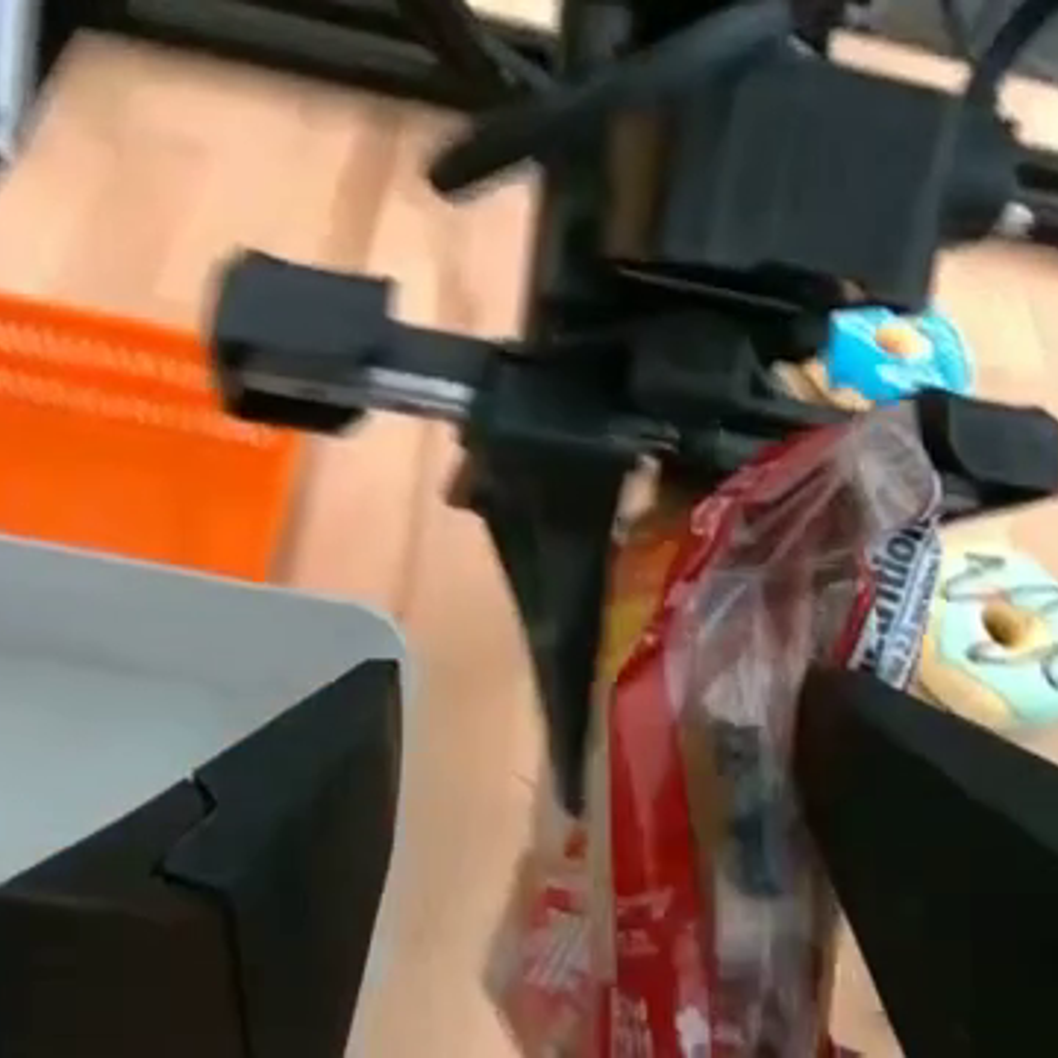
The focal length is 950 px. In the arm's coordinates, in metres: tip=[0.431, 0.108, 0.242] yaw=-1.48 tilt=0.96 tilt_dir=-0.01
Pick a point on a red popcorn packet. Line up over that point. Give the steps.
Red popcorn packet: pixel (736, 736)
Where the gripper would land: (428, 996)
Error right in the image: about 0.014 m
Error up in the image: about -0.006 m (as if seen from straight overhead; perspective puts the point's pixel above the landing spot)
Image right, in the arm's axes = (cos(yaw), sin(yaw)) = (cos(-1.48), sin(-1.48)) = (0.091, -0.996)
Image up, in the arm's axes = (-sin(yaw), cos(yaw)) = (0.996, 0.091)
Move = error right * image right + error up * image up = 0.014 * (0.091, -0.996) + (-0.006) * (0.996, 0.091) = (-0.005, -0.014) m
Goal = tip + move = (0.431, 0.108) + (-0.005, -0.014) = (0.426, 0.094) m
Distance to move = sqrt((-0.005)^2 + (-0.014)^2) = 0.015 m
Lined up before moving (within 0.02 m)? 0.015 < 0.02, so yes
